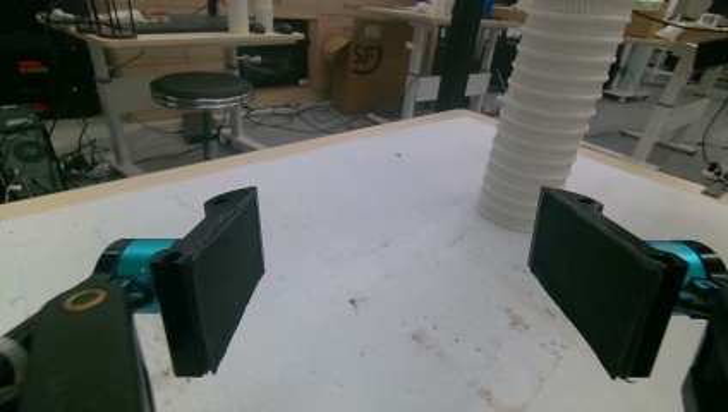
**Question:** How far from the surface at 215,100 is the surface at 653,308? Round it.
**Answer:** 48 inches.

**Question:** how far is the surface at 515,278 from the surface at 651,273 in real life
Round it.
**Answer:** 10 inches.

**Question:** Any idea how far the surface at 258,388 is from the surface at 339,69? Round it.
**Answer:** 110 inches.

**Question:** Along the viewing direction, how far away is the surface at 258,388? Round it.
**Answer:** 8 inches.

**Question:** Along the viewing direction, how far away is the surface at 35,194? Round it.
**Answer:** 51 inches.

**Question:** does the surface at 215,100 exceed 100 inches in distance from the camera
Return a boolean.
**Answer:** False

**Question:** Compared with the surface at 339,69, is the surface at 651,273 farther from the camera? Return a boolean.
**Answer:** False

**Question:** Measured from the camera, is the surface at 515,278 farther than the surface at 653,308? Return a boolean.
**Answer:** True

